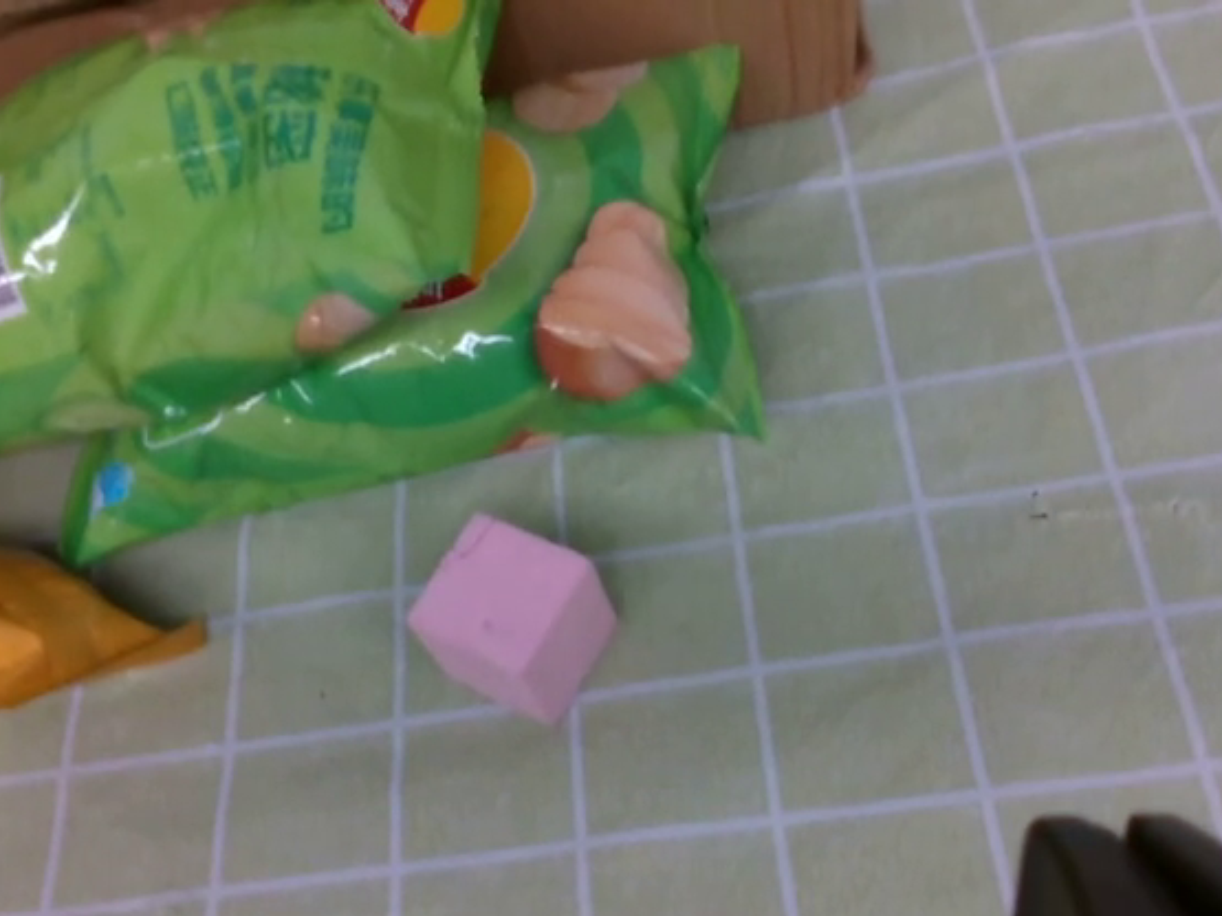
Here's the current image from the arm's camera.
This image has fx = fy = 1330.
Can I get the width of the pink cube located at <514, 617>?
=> 4.8 cm
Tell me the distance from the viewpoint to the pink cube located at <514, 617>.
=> 32.1 cm
